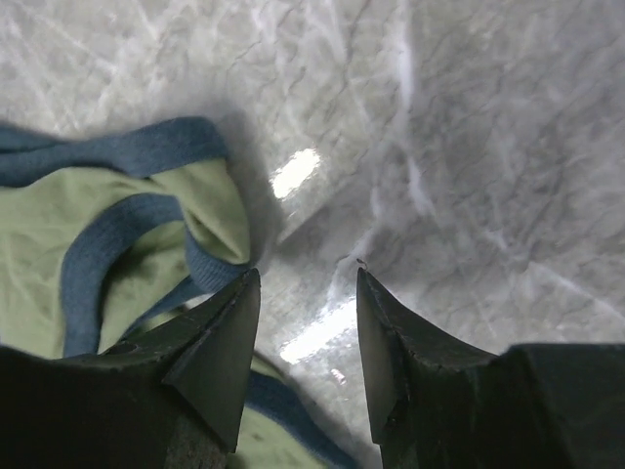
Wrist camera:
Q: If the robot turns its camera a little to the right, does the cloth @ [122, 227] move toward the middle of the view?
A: no
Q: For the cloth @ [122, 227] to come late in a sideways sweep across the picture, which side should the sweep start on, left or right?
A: right
